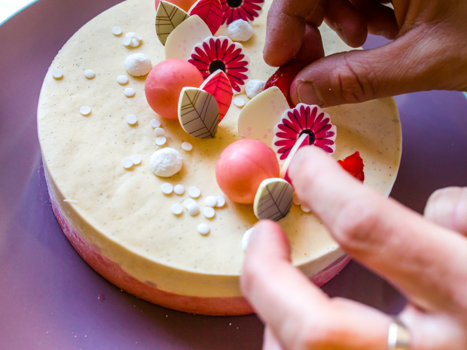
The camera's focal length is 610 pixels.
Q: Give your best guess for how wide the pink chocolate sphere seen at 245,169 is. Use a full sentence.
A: Side to side, the width of the pink chocolate sphere seen at 245,169 is about 2.8 cm.
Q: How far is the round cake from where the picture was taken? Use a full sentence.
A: The depth at the round cake is 27.3 cm.
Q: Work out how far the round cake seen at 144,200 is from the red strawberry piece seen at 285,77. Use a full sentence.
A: The distance separating the round cake seen at 144,200 and the red strawberry piece seen at 285,77 is roughly 9.3 cm.
